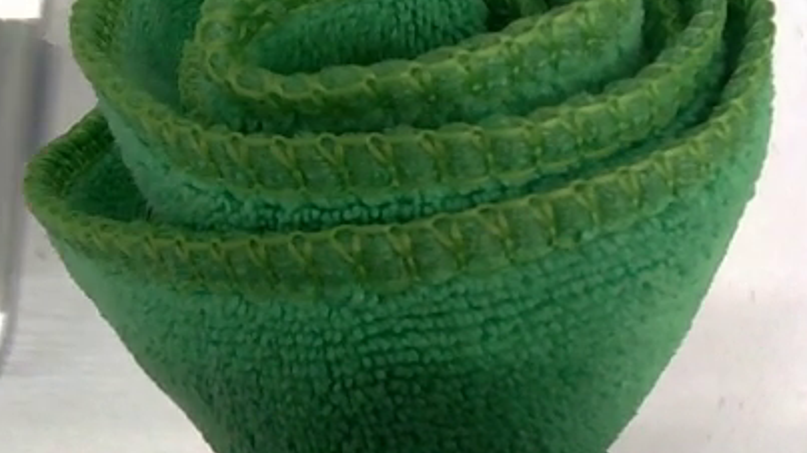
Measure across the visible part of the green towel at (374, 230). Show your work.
True size ≈ 5.6 cm
Edge pixels: (96, 95), (659, 370)
Size in pixels = √((659 − 96)² + (370 − 95)²) = 627 px
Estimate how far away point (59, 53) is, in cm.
29.4
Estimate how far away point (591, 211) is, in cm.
6.3
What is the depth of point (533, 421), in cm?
7.0
